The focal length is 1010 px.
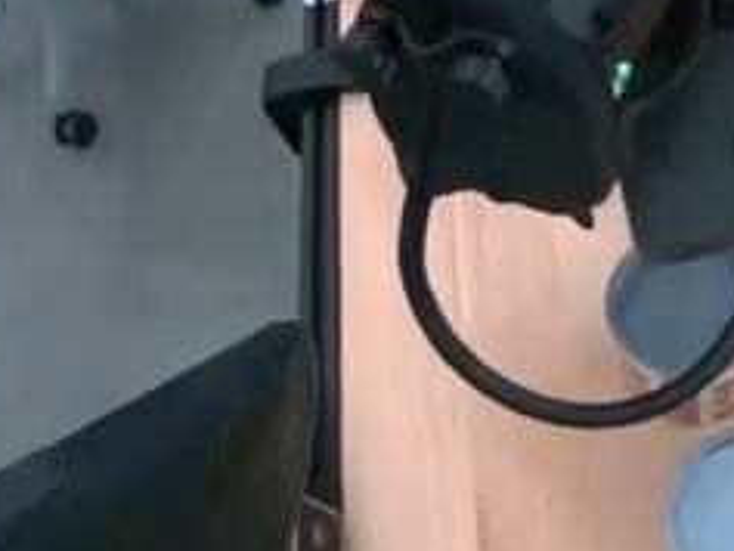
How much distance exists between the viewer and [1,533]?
0.068 meters

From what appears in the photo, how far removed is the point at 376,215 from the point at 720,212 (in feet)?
0.860

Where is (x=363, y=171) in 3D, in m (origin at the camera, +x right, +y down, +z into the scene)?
(0.000, -0.053, 0.512)

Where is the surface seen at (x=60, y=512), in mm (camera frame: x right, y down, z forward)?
(-19, 15, 70)

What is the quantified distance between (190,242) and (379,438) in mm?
1196

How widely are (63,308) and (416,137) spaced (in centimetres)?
147.2

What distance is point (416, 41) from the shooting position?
203 millimetres

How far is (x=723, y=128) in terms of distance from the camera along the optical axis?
0.250 m

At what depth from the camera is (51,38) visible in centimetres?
180.6

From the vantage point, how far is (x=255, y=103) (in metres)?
1.697

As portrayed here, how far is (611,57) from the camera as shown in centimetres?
19.2

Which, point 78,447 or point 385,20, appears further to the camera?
point 385,20

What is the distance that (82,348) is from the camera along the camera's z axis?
1.576 meters

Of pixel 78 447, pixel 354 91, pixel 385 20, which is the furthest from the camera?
pixel 354 91

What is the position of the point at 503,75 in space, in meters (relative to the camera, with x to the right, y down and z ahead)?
(0.027, -0.040, 0.197)

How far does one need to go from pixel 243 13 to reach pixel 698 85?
163.2 cm

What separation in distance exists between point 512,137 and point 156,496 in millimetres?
146

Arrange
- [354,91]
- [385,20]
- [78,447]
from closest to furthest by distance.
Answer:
[78,447], [385,20], [354,91]

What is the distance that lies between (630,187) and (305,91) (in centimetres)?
30.8

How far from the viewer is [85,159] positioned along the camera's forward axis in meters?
1.746

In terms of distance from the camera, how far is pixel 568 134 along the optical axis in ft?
0.654

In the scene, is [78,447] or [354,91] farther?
[354,91]
